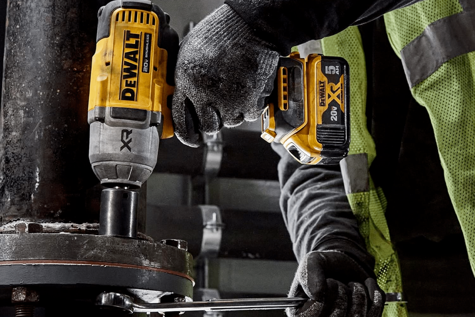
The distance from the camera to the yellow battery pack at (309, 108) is 97.5 cm.
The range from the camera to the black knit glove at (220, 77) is 91.2 cm.
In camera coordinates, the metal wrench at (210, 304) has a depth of 88.8 cm.
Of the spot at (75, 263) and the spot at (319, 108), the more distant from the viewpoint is the spot at (319, 108).
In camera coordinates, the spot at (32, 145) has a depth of 89.7 cm.
